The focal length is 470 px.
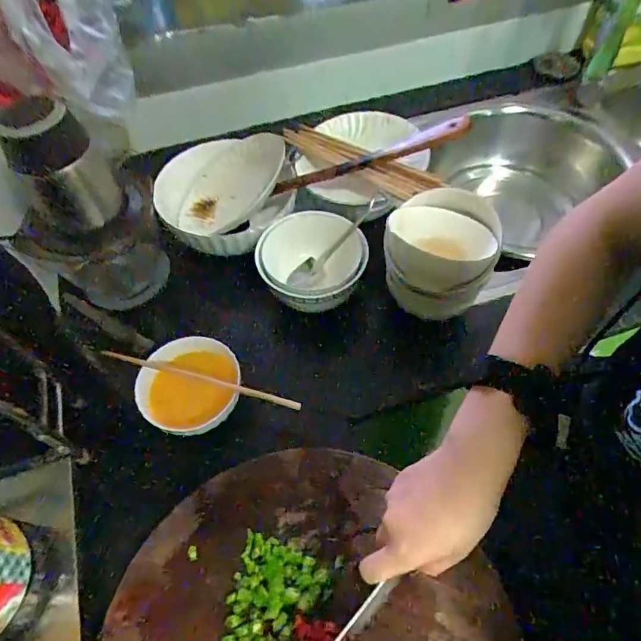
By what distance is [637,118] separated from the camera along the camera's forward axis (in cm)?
90.9

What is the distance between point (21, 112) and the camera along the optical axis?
1.555 feet

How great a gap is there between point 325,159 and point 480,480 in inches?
20.10

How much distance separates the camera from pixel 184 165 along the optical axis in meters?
0.716

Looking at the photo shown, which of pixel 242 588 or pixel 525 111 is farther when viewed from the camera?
pixel 525 111

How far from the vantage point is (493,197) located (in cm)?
86.9

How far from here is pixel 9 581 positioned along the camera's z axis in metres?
0.381

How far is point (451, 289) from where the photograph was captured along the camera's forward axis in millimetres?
518

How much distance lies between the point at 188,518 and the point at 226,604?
0.084 m

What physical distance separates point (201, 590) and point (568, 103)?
924 millimetres

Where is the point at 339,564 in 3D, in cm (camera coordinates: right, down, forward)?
(1.7, 22.3, 42.8)

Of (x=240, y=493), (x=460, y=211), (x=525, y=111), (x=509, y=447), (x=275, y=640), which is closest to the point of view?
(x=509, y=447)

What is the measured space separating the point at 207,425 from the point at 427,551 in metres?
0.266

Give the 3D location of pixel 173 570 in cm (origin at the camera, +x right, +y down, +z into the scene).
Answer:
(-13.5, 22.9, 43.1)

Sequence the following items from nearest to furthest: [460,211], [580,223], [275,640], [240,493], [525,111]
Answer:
1. [580,223]
2. [275,640]
3. [240,493]
4. [460,211]
5. [525,111]

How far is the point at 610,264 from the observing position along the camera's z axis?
35.8 cm

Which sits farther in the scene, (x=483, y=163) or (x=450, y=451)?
(x=483, y=163)

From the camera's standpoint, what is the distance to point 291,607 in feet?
1.338

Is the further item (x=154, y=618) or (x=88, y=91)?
(x=88, y=91)

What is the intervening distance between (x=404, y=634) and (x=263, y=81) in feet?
2.645

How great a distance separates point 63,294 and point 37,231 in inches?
3.12

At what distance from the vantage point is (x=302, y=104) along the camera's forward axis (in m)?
0.963

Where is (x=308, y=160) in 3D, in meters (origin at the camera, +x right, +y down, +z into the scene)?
(-0.018, -0.232, 0.683)
